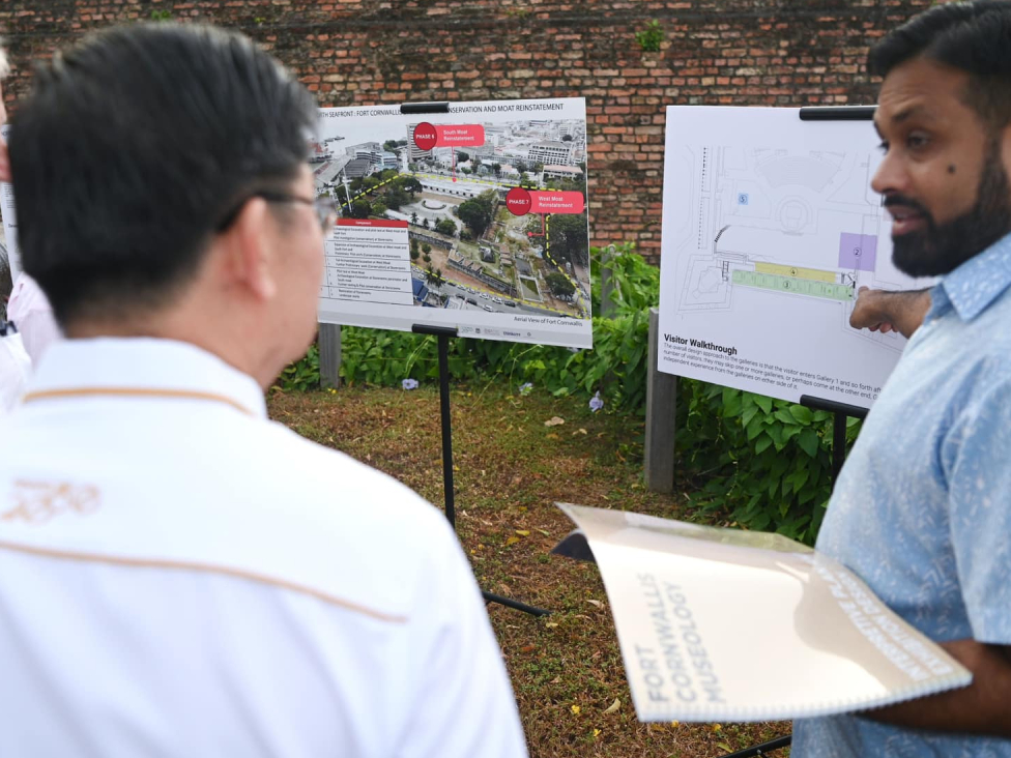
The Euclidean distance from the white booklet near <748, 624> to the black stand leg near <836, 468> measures 4.5 ft.
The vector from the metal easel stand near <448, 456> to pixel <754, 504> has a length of 3.2 ft.
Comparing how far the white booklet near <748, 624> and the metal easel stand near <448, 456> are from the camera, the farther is the metal easel stand.
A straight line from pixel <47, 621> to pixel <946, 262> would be 3.5 ft long.
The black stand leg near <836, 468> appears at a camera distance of 8.2 ft.
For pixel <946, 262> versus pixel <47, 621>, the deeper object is pixel <946, 262>.
